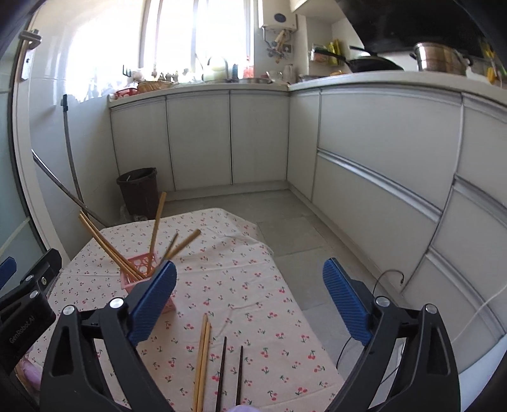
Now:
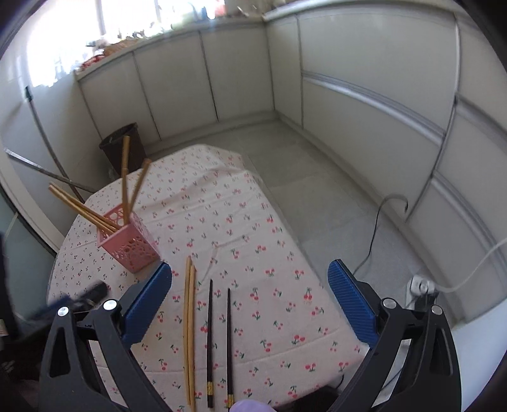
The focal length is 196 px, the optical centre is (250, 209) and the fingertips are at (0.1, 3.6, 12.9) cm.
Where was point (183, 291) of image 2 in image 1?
[197, 343]
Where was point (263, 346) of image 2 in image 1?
[270, 395]
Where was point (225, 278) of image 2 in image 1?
[239, 337]
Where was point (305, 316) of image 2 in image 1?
[308, 372]
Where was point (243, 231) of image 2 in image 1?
[257, 298]
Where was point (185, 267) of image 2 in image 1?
[201, 322]
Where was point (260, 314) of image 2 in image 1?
[269, 369]
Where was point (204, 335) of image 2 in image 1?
[215, 383]
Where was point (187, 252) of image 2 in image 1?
[204, 309]
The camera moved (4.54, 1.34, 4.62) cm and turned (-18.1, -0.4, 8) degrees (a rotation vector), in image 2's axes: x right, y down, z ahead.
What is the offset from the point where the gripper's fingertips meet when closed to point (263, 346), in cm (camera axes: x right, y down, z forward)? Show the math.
Same point in image 1: (270, 395)
Lens distortion: too large to triangulate
Estimated depth ≈ 20.9 cm
Right of the camera ≈ 1.7 cm
Down from the camera ≈ 17.8 cm
From the fingertips = (right, down, depth) − fingertips = (1.7, 17.8, 20.9) − (0.1, 3.6, 12.9) = (1.6, 14.2, 8.0) cm
Between the fingers? no
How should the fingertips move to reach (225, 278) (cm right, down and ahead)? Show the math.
Same point in image 1: (239, 337)
Lens distortion: too large to triangulate
Estimated depth ≈ 28.6 cm
Right of the camera ≈ -3.8 cm
Down from the camera ≈ 10.6 cm
From the fingertips = (right, down, depth) − fingertips = (-3.8, 10.6, 28.6) − (0.1, 3.6, 12.9) = (-3.9, 7.0, 15.7) cm
Between the fingers? no
